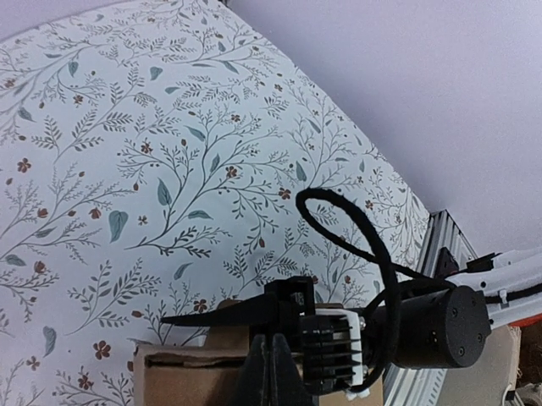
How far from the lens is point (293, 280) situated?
200mm

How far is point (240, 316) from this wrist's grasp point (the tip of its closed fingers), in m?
0.087

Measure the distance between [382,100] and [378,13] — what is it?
0.584 ft

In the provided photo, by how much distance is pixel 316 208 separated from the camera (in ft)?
1.282

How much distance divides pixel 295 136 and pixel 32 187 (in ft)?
1.179

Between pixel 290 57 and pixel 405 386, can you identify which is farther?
pixel 290 57

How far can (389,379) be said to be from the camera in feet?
1.067

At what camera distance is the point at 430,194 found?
59.4cm

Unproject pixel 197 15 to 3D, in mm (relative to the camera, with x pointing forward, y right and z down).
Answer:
(468, -135, -353)

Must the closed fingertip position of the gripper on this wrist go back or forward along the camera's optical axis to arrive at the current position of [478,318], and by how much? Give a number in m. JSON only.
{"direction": "forward", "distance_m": 0.057}

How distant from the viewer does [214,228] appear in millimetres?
307

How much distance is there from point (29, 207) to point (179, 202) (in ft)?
0.530

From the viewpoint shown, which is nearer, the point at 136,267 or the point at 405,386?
the point at 136,267

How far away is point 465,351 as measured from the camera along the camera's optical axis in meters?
0.136

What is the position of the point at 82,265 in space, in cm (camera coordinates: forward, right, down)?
(22.4, -17.1, 6.1)

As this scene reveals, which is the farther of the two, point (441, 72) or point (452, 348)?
point (441, 72)

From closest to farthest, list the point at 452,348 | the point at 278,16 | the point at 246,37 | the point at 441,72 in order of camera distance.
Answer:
the point at 452,348
the point at 441,72
the point at 246,37
the point at 278,16

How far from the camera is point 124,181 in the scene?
279 millimetres

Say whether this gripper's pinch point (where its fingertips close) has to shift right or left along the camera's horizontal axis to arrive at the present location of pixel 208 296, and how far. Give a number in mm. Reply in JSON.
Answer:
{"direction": "left", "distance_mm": 59}

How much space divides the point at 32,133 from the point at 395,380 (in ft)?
1.838

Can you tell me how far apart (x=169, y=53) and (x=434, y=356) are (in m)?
0.479

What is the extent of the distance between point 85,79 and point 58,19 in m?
0.164

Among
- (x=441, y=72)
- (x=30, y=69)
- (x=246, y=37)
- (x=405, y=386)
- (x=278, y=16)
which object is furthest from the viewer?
(x=278, y=16)

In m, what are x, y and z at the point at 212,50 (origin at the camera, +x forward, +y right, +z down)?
(0.438, -0.093, -0.251)

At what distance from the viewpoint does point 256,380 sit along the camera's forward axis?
0.214 ft

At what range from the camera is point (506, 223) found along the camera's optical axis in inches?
20.14

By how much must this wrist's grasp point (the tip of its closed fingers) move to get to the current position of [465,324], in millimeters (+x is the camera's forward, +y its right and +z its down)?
(51, 127, 28)
